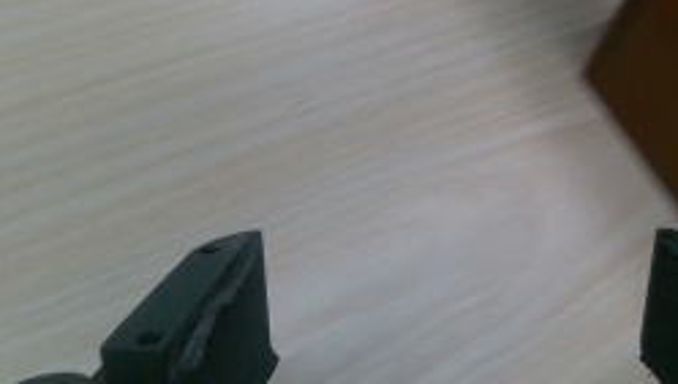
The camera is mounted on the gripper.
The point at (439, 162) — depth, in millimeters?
approx. 162 mm
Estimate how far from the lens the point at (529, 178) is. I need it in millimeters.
approx. 160 mm
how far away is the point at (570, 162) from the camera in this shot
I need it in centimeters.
approx. 16.3 cm
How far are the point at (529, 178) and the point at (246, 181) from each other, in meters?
approx. 0.077 m
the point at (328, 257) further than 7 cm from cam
yes
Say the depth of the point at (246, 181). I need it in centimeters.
approx. 15.9 cm
